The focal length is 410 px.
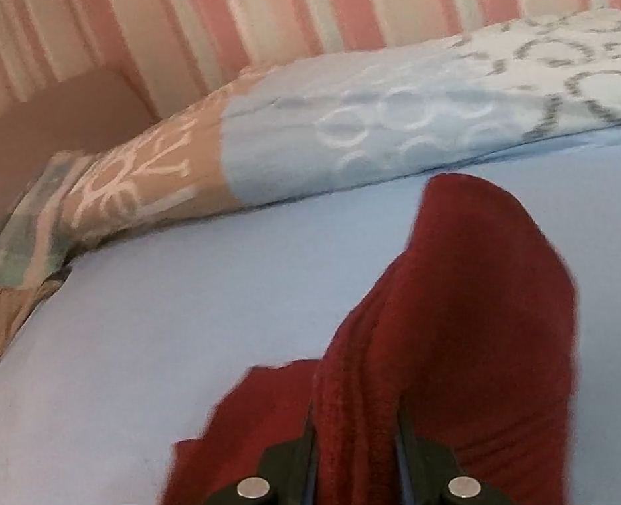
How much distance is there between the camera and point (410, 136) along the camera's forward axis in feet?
1.961

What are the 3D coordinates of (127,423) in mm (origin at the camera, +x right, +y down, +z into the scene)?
(-206, 179, 389)

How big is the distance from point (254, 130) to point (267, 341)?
429 mm

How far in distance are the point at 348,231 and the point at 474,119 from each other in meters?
0.261

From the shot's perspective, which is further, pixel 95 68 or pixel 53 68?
pixel 95 68

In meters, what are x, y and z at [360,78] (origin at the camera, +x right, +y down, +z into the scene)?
(0.084, -0.322, 0.702)

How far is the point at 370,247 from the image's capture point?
1.645ft

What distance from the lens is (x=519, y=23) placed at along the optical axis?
3.259 ft

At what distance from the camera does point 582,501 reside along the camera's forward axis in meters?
0.175

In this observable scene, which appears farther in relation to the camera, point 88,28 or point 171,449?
point 88,28

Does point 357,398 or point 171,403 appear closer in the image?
point 357,398

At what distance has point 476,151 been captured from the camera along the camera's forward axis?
57.7 centimetres

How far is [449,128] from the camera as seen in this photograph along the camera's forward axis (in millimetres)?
576

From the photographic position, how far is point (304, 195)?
2.293ft

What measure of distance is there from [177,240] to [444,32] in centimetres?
120.6

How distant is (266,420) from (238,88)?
1172 millimetres

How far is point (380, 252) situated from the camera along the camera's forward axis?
1.587 ft

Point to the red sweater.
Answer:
[456, 309]
